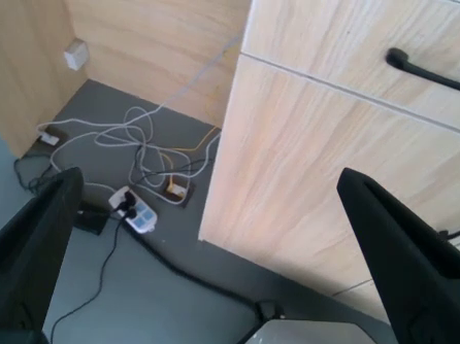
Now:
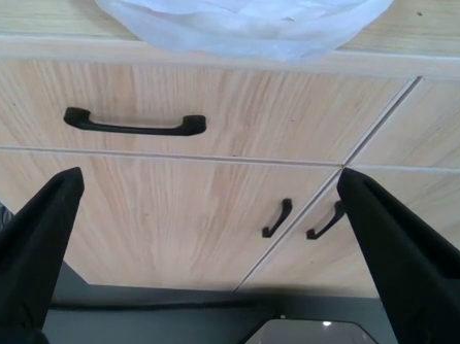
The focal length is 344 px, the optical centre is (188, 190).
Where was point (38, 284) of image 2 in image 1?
on the gripper
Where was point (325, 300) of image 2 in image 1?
hidden
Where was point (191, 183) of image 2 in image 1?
[421, 157]
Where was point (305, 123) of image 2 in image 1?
out of view
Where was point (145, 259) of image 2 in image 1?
[284, 227]
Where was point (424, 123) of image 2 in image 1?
out of view
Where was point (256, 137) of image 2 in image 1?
out of view
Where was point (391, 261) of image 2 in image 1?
on the gripper
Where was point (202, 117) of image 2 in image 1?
out of view
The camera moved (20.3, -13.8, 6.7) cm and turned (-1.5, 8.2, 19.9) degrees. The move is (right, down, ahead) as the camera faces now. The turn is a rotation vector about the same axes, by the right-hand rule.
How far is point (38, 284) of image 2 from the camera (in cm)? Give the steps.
Match in image 1: it moves with the camera, so can't triangulate
Depth by eye ≈ 9.2 cm
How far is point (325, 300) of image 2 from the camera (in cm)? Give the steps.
Match in image 1: hidden, so can't triangulate
Depth by eye ≈ 100.0 cm
